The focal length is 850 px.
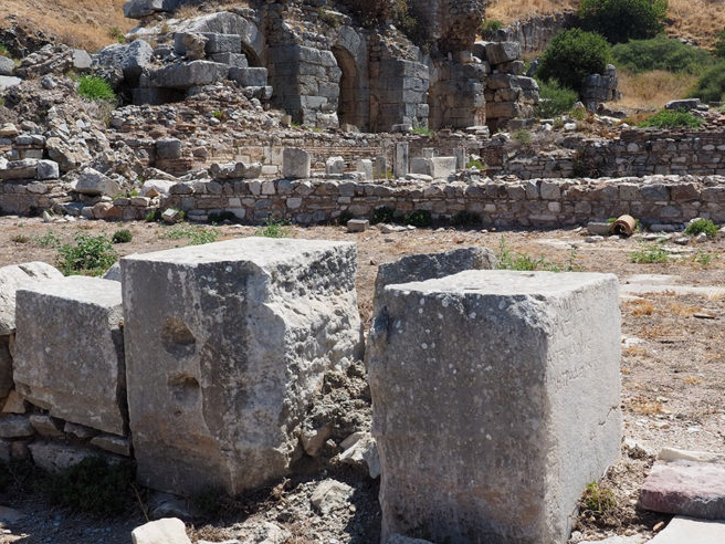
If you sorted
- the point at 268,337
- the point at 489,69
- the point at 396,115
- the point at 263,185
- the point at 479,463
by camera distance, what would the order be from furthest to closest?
1. the point at 489,69
2. the point at 396,115
3. the point at 263,185
4. the point at 268,337
5. the point at 479,463

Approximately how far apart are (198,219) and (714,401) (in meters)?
9.65

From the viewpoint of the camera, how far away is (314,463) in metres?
4.06

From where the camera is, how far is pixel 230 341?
3661mm

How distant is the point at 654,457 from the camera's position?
148 inches

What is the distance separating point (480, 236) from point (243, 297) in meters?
7.86

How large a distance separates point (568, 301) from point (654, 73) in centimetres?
3759

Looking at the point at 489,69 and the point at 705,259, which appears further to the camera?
the point at 489,69

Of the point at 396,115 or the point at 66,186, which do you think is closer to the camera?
the point at 66,186

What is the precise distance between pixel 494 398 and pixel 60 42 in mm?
26344

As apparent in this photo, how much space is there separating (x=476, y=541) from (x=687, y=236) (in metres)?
8.57

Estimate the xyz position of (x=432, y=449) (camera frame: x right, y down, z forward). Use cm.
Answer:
(26, 65, 311)

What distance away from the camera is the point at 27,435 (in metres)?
4.53

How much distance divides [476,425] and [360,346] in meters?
1.46

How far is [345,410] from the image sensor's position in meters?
4.17

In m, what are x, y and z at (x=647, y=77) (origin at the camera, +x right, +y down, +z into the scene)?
(12.44, -8.48, 37.02)

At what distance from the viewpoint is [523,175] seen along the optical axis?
17.2 metres

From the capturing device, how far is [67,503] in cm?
417

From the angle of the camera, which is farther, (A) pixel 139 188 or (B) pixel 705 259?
(A) pixel 139 188

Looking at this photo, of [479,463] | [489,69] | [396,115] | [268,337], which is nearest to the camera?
[479,463]

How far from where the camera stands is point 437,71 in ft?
89.5

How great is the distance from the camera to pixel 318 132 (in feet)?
64.6

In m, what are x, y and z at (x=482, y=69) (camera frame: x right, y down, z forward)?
(4.00, -6.76, 28.20)
